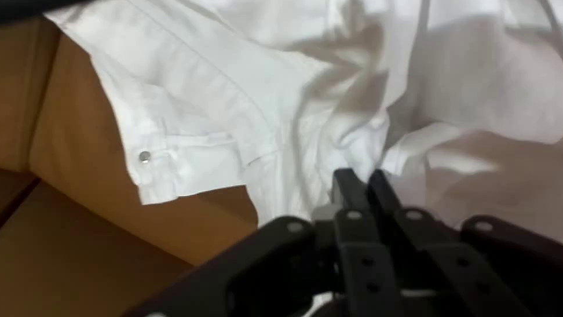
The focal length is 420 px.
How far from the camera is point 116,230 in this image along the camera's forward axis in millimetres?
517

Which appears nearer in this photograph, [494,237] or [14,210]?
[494,237]

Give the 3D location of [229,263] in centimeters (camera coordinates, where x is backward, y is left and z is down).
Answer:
(-10.4, 1.3, 2.6)

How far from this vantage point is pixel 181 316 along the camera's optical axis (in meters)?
0.087

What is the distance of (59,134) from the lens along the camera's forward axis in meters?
0.419

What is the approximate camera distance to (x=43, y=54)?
366 millimetres

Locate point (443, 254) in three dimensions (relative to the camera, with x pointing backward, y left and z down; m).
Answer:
(-0.101, -0.039, 0.023)

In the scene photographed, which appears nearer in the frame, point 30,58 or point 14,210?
point 30,58

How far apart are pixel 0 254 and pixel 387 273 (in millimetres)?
493

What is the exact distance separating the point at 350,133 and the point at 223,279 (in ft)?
0.271

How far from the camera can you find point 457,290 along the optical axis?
0.291ft

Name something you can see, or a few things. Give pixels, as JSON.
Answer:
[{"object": "small round metal button", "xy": [145, 157]}]

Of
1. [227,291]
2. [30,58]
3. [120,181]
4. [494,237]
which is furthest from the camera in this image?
[120,181]

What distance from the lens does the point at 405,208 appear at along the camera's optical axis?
13.4 cm

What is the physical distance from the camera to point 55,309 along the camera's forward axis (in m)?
0.454

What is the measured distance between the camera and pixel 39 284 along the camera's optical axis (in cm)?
45.9

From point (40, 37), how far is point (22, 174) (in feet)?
0.648

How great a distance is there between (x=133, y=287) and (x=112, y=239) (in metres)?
0.063
